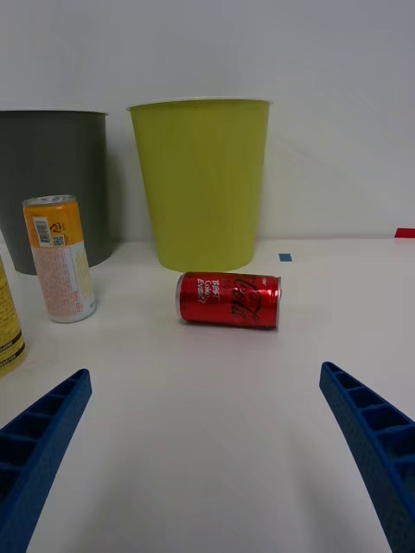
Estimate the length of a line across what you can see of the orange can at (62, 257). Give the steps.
True size ~ 5.1 cm
Opposite edges: (34, 263), (85, 254)
Apparent size = sqrt((85 - 34)**2 + (263 - 254)**2) = 52 px
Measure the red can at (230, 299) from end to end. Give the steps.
True size ~ 10.2 cm
Opposite edges: (177, 295), (279, 303)
Apparent size = sqrt((279 - 177)**2 + (303 - 295)**2) = 102 px
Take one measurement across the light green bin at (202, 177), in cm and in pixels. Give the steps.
True size ~ 17.0 cm
Opposite edges: (144, 186), (261, 183)
Apparent size = sqrt((261 - 144)**2 + (186 - 183)**2) = 117 px
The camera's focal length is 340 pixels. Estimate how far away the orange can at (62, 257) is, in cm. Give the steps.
Depth = focal length * true size / apparent size = 340 * 5.1 / 52 = 33.3 cm
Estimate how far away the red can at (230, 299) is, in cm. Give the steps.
Depth = focal length * true size / apparent size = 340 * 10.2 / 102 = 34.0 cm
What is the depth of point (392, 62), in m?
0.53
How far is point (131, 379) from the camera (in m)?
0.29
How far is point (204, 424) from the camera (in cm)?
23.8
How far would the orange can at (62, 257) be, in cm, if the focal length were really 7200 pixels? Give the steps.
Depth = focal length * true size / apparent size = 7200 * 5.1 / 52 = 706.2 cm
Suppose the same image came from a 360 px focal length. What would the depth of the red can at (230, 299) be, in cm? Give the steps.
Depth = focal length * true size / apparent size = 360 * 10.2 / 102 = 36.0 cm
